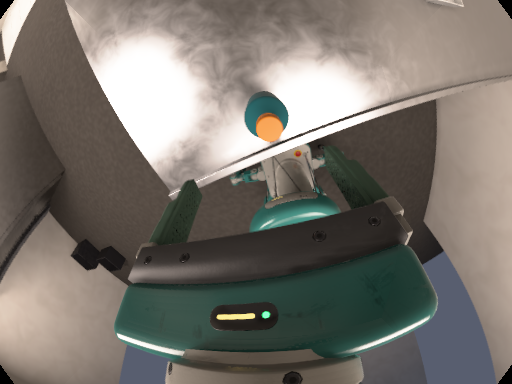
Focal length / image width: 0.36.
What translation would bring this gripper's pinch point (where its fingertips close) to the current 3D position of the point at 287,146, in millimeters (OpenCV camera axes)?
(64, -80, 229)

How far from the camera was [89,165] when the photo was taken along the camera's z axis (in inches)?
52.36

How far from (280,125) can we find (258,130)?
26 mm

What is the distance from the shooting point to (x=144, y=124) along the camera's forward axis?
0.359m

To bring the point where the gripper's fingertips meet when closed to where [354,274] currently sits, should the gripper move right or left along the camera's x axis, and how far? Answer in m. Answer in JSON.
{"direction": "right", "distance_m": 0.024}

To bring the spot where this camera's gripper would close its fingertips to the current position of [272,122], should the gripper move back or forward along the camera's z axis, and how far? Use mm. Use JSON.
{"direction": "forward", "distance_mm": 52}

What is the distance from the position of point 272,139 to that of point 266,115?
0.098ft

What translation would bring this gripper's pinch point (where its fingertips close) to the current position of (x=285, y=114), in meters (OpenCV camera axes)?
(0.039, -0.094, 0.095)

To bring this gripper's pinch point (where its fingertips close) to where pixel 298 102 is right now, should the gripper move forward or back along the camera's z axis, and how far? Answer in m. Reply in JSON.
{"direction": "forward", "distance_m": 0.190}

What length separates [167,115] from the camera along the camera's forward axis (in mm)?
352

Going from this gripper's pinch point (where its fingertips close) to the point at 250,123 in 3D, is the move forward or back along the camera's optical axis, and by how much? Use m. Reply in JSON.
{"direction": "forward", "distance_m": 0.099}

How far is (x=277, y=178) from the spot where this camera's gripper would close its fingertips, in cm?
85.3

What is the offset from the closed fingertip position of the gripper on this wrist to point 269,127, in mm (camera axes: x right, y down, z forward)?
(13, -59, 56)

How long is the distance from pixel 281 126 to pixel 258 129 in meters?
0.027

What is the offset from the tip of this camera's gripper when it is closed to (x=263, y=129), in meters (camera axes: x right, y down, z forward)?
(0.006, -0.057, 0.057)

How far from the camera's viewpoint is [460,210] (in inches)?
39.97

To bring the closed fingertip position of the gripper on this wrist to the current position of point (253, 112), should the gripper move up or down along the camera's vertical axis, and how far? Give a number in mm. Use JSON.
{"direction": "up", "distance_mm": 93}

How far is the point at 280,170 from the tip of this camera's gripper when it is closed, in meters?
0.859

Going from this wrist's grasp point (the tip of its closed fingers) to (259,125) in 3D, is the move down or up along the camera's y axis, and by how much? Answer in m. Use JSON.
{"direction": "up", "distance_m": 0.061}

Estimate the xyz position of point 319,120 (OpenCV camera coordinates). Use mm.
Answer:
(136, -153, 363)
